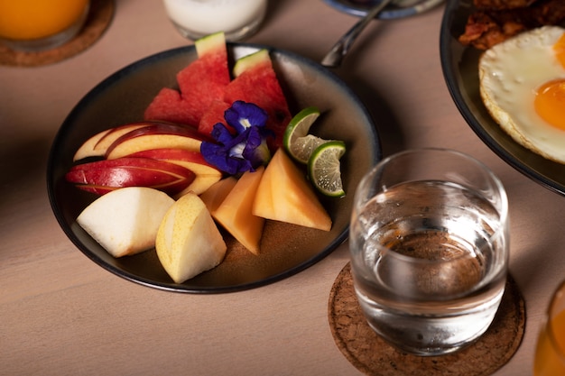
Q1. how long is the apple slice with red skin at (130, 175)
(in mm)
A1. 78

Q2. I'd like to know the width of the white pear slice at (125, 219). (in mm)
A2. 38

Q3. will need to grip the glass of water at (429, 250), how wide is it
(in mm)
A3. 80

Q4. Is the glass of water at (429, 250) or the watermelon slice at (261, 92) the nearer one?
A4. glass of water

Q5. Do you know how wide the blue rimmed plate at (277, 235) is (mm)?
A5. 205

